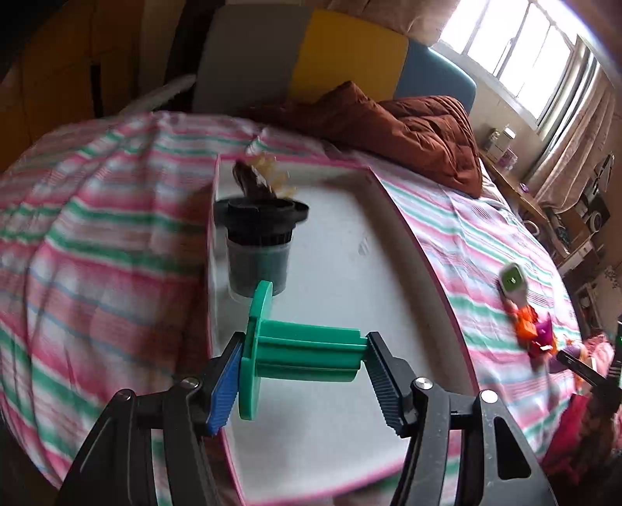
How far does the camera sit from point 300,189? Use a full sentence.
The distance from the camera to point 300,189 comes out to 262 mm.
Point 471,146: less than 240 mm from camera? Reply YES or NO.
NO
Depth to point 424,347, please. Use a full sentence.
The camera is separated from point 424,347 by 185 mm.
Are the camera and point 231,285 more than 90 mm apart? Reply YES or NO.
YES
Camera distance of point 503,311? Use a full sentence.
In camera coordinates, point 503,311 has a depth of 260 mm.
Tell me how far it is between point 300,189 and point 305,330. Use a full sentence.
Measured point to point, point 300,189 and point 305,330 are 195 mm apart.
